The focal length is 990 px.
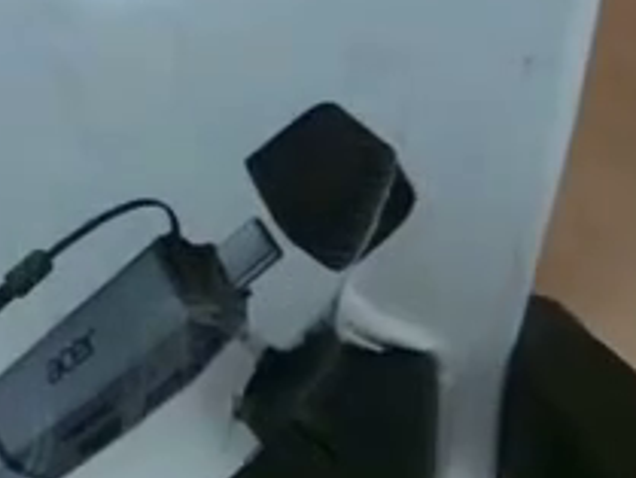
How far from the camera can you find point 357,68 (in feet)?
0.306

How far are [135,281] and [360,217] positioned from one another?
0.025 meters

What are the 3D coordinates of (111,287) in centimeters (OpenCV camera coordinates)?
(-2.2, 0.5, 10.7)

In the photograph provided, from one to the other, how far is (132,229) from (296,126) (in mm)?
21

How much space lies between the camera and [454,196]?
96 mm

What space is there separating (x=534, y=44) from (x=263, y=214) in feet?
0.103

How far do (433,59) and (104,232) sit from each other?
39 millimetres

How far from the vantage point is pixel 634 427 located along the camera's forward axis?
0.244ft

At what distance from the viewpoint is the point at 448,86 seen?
0.093 m

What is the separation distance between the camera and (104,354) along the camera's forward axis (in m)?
0.109

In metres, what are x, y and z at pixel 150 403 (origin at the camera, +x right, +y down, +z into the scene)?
(-0.018, 0.018, 0.110)

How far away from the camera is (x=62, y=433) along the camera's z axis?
114mm

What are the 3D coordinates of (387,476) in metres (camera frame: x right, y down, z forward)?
(0.005, 0.016, 0.068)

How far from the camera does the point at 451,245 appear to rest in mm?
98

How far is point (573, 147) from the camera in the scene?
10.2cm

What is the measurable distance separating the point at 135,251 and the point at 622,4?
55mm

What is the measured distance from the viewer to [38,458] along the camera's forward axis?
11.5cm
